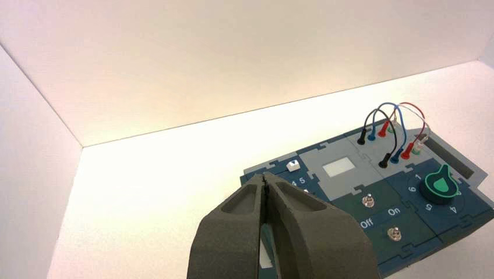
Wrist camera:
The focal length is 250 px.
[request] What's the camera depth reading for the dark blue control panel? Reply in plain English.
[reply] The dark blue control panel sits 36.0 cm from the camera.
